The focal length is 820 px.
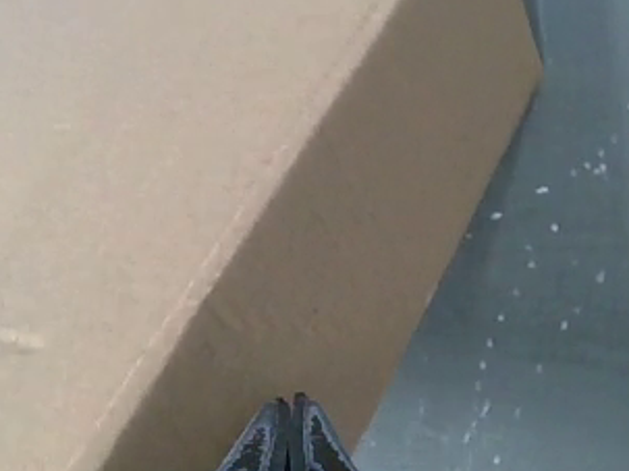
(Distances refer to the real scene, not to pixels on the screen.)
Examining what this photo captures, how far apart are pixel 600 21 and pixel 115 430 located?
0.171 m

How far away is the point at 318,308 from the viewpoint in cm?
16.4

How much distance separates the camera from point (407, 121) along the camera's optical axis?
0.601ft

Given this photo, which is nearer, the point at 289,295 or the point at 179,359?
the point at 179,359

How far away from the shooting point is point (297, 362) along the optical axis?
15.9cm

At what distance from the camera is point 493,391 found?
0.784ft

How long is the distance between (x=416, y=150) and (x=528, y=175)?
0.203ft

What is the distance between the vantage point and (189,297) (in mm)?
140

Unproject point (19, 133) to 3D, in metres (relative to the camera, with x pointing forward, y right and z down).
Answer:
(0.206, -0.074, -0.025)

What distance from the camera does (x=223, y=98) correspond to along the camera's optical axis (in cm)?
17.7

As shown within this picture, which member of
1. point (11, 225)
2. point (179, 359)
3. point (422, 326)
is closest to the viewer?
point (179, 359)

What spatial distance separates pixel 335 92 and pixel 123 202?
0.048m

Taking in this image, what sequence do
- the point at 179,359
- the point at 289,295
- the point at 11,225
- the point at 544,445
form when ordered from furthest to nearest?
the point at 544,445, the point at 11,225, the point at 289,295, the point at 179,359

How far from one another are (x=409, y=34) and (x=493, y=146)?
4.8cm

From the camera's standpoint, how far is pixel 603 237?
220mm

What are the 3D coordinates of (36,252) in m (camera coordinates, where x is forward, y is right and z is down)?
(0.168, -0.057, 0.004)

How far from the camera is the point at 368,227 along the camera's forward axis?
0.175 meters

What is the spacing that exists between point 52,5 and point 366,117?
0.138 metres

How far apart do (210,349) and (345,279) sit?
40mm

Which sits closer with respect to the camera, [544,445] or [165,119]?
[165,119]

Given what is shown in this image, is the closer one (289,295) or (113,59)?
(289,295)

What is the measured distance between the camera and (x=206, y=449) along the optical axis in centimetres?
14.0

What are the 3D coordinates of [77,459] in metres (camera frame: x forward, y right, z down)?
(0.123, -0.037, 0.035)
